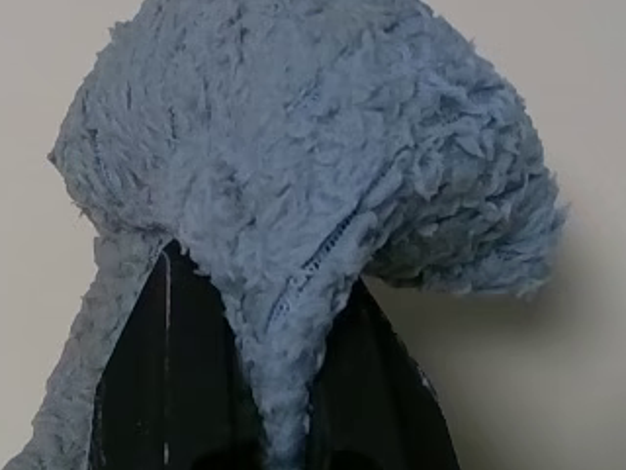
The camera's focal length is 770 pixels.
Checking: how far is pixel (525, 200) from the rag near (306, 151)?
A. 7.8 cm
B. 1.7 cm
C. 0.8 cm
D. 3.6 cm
D.
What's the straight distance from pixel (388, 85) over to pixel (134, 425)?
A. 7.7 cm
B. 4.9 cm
B.
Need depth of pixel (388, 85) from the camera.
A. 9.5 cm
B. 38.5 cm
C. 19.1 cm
A.
